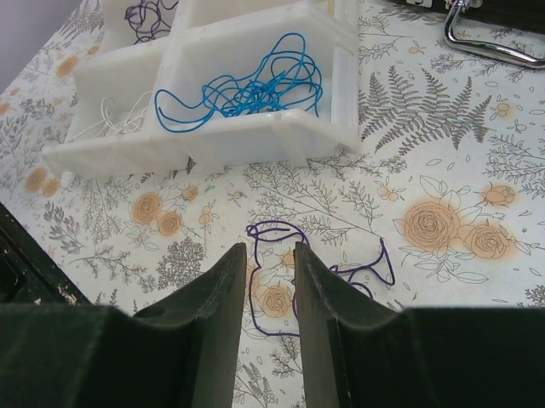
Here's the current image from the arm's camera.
I'm trying to figure out if point (308,95) or point (377,160) is closer to the camera. Which? Tell me briefly.
Should be point (377,160).
What is the distance between point (295,80) and point (377,160), measured point to point? A rough figure will do. Tell me briefly.
Estimated: 0.13 m.
Need depth of point (38,267) from the camera. A rough figure will do. Tell me briefly.
The depth is 0.40 m.
How far does point (123,34) lie from the point of view of this shot? A rough figure will do. Tell me briefly.
Roughly 0.48 m from the viewpoint.
Point (295,80) is how far from the camera? A rough figure will do. Tell me briefly.
It's roughly 0.35 m from the lens.
distance from camera to point (341,150)? A rough figure will do. Tell me briefly.
Close to 0.32 m.
Where along the depth axis is point (466,133), counting from the camera? A rough figure will do. Tell me briefly.
Point (466,133) sits about 0.29 m away.
